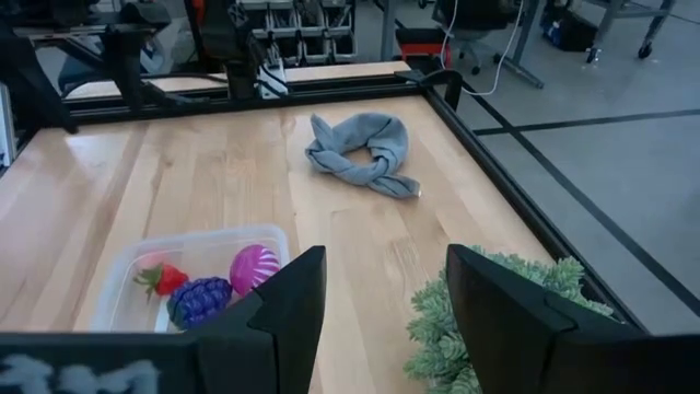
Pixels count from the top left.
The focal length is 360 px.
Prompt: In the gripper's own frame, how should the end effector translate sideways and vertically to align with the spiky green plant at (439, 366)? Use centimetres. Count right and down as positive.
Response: (4.8, 13.4)

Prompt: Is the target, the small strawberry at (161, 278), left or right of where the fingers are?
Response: left

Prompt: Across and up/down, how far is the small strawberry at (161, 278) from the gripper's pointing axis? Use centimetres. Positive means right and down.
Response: (-20.9, 14.9)

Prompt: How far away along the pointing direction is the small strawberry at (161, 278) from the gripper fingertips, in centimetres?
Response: 21.7

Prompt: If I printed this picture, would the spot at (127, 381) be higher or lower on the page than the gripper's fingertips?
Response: lower

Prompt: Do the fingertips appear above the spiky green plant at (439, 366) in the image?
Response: yes

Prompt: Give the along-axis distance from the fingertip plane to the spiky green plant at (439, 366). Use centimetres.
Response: 8.9

